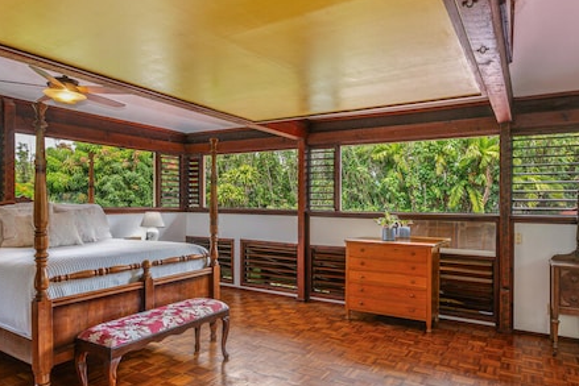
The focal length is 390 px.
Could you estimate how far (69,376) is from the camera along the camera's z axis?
9.78 feet

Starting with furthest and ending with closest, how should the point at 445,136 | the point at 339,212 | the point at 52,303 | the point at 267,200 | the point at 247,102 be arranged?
the point at 267,200 > the point at 339,212 > the point at 445,136 > the point at 247,102 > the point at 52,303

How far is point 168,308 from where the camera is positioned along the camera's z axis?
2.98m

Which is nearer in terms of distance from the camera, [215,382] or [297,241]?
[215,382]

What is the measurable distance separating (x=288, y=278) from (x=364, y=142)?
212cm

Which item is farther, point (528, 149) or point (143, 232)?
point (143, 232)

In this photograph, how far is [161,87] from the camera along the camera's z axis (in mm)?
2975

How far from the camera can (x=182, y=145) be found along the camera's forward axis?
631cm

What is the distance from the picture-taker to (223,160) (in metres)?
6.35

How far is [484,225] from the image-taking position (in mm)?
3857

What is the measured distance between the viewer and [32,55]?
2347mm

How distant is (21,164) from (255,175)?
2797 millimetres

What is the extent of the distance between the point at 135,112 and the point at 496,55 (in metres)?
4.20

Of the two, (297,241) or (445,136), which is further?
(297,241)

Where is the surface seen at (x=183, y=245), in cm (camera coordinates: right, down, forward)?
(-96, 50, 368)

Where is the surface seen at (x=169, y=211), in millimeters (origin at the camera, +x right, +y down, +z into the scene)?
(-1803, 300, 6149)

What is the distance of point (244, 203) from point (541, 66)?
4.20 metres

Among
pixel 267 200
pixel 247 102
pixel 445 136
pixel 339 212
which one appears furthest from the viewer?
pixel 267 200

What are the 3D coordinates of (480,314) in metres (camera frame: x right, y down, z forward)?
(2.01, 1.28, 3.81)

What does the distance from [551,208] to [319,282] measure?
279 cm

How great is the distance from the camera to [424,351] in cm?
318

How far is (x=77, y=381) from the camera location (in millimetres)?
2890

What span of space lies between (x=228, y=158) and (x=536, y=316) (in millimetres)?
4698
